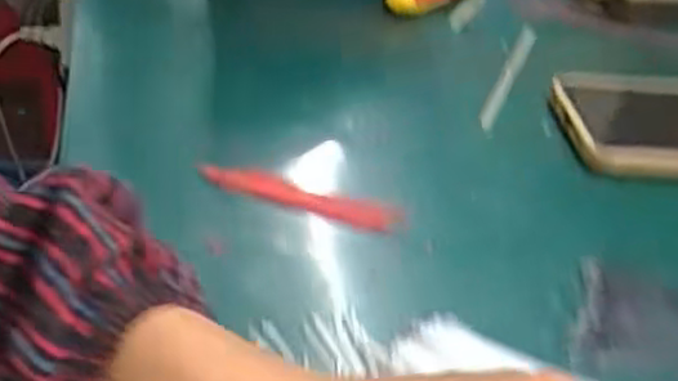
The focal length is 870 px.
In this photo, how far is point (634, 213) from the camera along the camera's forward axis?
0.478m

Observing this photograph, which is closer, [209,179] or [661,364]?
[661,364]

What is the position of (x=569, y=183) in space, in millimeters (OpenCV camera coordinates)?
(117, -5, 492)

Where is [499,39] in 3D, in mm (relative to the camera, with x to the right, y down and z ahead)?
(102, -101, 606)

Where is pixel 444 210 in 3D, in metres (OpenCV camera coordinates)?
(0.049, 0.009, 0.446)

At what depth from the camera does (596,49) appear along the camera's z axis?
610 mm

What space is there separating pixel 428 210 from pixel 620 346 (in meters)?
0.102

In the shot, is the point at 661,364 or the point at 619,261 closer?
the point at 661,364

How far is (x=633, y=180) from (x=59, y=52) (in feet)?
1.491

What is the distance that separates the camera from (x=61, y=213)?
0.792 ft

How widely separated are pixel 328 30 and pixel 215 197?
0.795ft

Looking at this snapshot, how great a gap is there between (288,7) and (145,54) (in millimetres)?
124

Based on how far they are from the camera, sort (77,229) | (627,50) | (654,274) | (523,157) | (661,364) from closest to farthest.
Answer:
(77,229) → (661,364) → (654,274) → (523,157) → (627,50)

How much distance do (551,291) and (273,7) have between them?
0.329 m

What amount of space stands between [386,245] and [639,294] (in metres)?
0.113

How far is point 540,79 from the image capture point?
0.568m

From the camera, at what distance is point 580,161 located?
508 millimetres

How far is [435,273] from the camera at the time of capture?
0.420m

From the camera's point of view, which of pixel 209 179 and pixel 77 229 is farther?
pixel 209 179

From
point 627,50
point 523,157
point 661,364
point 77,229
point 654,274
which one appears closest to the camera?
point 77,229

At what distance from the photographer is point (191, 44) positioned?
671 mm

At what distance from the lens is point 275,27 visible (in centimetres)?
65.2

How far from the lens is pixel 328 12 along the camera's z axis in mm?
647
